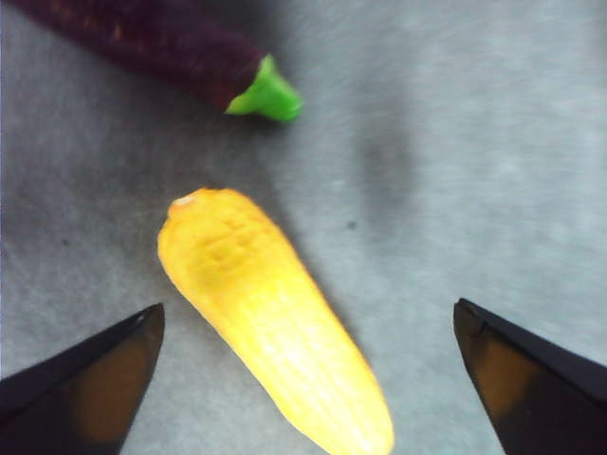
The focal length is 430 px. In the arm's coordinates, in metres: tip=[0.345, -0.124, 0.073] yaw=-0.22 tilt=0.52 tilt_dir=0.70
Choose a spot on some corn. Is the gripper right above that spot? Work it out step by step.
Corn: at (271, 323)
Going straight down, the gripper lands at: (288, 306)
Error right in the image ≈ -0.007 m
Error up in the image ≈ -0.006 m
Image right, in the arm's axes = (cos(yaw), sin(yaw)) = (cos(-0.22), sin(-0.22)) = (0.976, -0.218)
Image up, in the arm's axes = (-sin(yaw), cos(yaw)) = (0.218, 0.976)
Move = error right × image right + error up × image up = -0.007 × (0.976, -0.218) + (-0.006) × (0.218, 0.976) = (-0.008, -0.004) m
Goal = tip + move = (0.345, -0.124) + (-0.008, -0.004) = (0.337, -0.128) m
Length of the move = √((-0.008)² + (-0.004)²) = 0.009 m
Lined up (within 0.02 m)? 0.009 < 0.02, so yes
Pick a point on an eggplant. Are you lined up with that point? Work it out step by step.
Eggplant: at (151, 42)
Going straight down, the gripper lands at: (288, 306)
Error right in the image ≈ -0.048 m
Error up in the image ≈ 0.095 m
Image right, in the arm's axes = (cos(yaw), sin(yaw)) = (cos(-0.22), sin(-0.22)) = (0.976, -0.218)
Image up, in the arm's axes = (-sin(yaw), cos(yaw)) = (0.218, 0.976)
Move = error right × image right + error up × image up = -0.048 × (0.976, -0.218) + 0.095 × (0.218, 0.976) = (-0.026, 0.103) m
Goal = tip + move = (0.345, -0.124) + (-0.026, 0.103) = (0.319, -0.021) m
Length of the move = √((-0.026)² + 0.103²) = 0.106 m
Lined up (within 0.02 m)? 0.106 ≥ 0.02, so no
